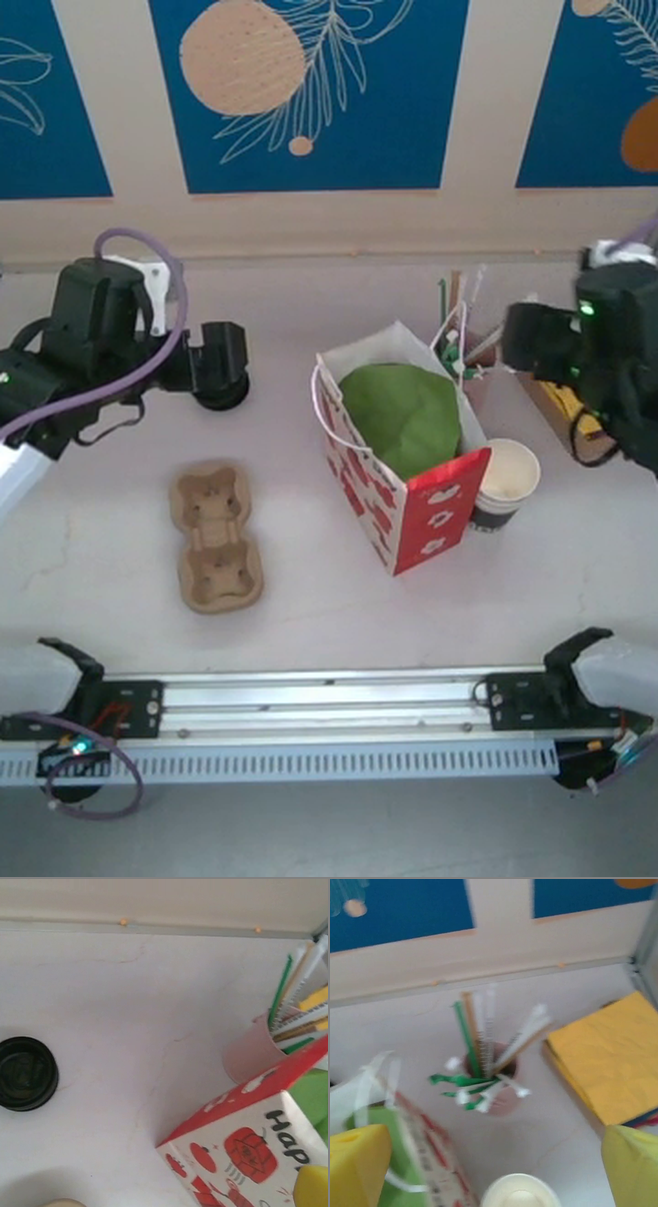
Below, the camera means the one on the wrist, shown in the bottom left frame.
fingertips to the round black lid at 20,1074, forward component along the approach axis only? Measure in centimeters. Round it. 27 cm
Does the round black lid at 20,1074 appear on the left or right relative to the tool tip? Left
